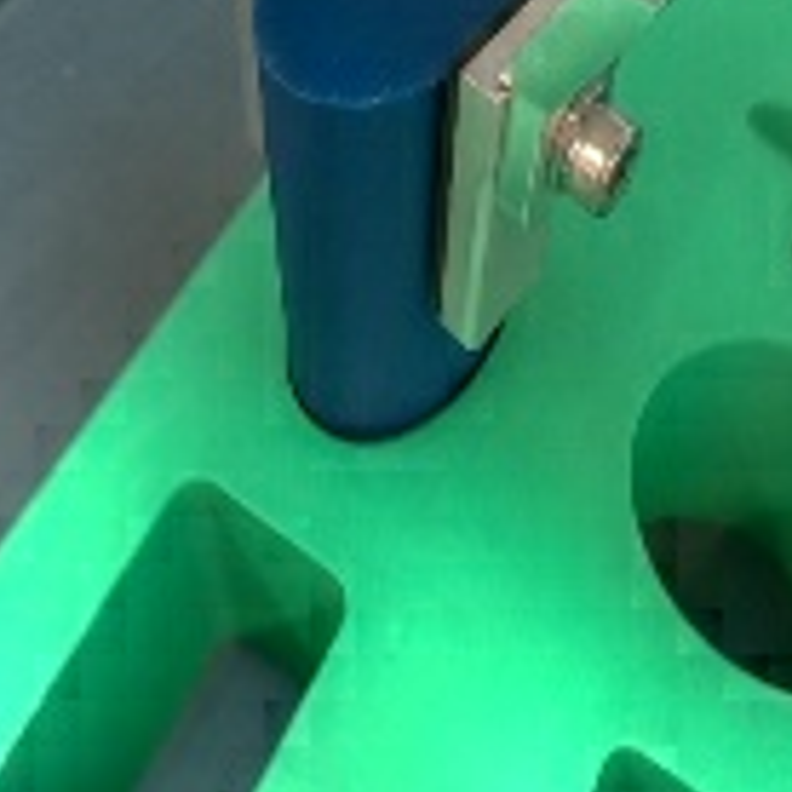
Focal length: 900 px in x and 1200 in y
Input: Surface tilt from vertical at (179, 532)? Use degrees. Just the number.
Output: 2
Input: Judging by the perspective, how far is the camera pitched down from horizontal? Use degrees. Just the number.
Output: 55
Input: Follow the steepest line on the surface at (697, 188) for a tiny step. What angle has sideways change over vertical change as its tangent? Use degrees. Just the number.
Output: 89
